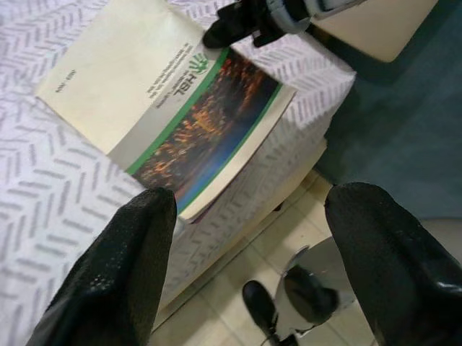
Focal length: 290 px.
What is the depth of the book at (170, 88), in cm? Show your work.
Actual span ~ 17.7 cm
Edge pixels: (112, 159), (205, 48)
Apparent span = sqrt((205 - 112)**2 + (159 - 48)**2) = 145 px
Distance = focal length * actual span / apparent span = 290 * 17.7 / 145 = 35.4 cm
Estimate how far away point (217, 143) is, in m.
0.35
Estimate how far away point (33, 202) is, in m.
0.31
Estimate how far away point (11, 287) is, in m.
0.27
